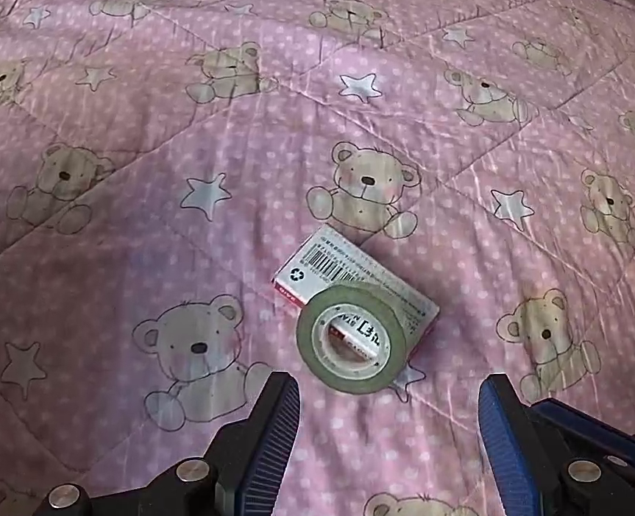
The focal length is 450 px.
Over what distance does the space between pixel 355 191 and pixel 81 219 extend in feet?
0.50

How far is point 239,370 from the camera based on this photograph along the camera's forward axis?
0.20 metres

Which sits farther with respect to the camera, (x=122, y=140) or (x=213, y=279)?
(x=122, y=140)

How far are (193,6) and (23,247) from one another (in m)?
0.22

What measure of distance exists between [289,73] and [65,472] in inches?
10.48

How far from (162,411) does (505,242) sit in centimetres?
20.2

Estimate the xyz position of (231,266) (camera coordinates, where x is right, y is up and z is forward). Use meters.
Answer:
(-0.042, -0.004, 0.217)

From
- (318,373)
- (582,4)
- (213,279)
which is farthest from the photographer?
(582,4)

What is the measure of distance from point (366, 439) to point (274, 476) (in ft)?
0.34

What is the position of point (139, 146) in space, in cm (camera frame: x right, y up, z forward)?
(-10.5, 6.4, 24.3)

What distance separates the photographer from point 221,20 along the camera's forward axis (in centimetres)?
29.3

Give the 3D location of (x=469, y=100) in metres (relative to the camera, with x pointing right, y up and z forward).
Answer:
(0.103, 0.111, 0.290)

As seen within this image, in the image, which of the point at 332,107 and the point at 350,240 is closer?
the point at 350,240

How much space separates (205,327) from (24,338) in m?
0.10

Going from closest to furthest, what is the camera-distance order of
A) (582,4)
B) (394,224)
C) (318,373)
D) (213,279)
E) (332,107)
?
(318,373)
(213,279)
(394,224)
(332,107)
(582,4)

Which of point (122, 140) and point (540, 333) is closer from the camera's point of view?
point (540, 333)

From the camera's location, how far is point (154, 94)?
0.26m

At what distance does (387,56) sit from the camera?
0.943 ft

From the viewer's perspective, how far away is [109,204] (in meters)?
0.22

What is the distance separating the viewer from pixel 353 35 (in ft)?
1.02

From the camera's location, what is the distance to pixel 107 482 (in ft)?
0.54

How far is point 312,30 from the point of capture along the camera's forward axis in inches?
11.34

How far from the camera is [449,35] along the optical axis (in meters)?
0.33
